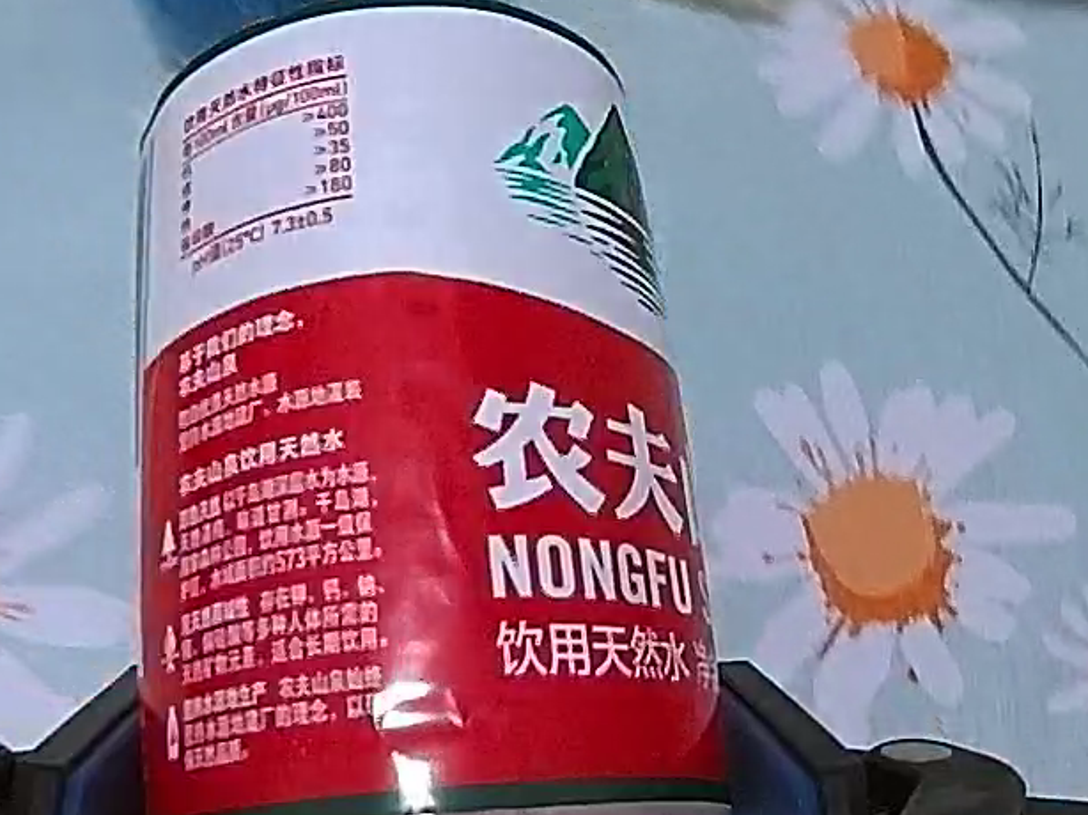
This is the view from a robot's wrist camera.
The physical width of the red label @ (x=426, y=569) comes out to 5.3 centimetres.
